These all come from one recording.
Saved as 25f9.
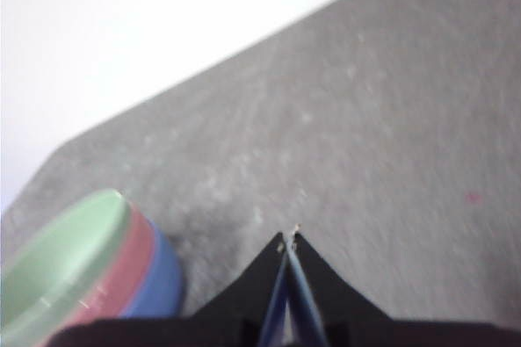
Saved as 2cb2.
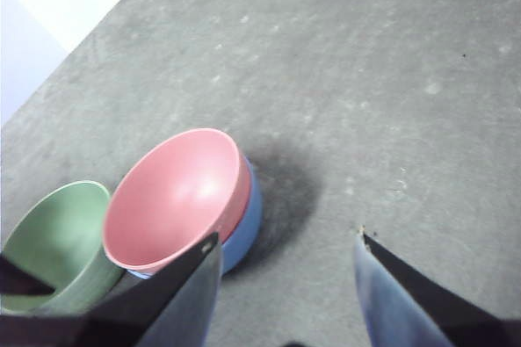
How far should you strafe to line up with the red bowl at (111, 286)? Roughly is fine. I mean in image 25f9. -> 130 millimeters to the left
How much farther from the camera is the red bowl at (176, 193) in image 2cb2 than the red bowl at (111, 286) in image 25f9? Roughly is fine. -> 144 millimeters
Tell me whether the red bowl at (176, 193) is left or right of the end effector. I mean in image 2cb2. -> left
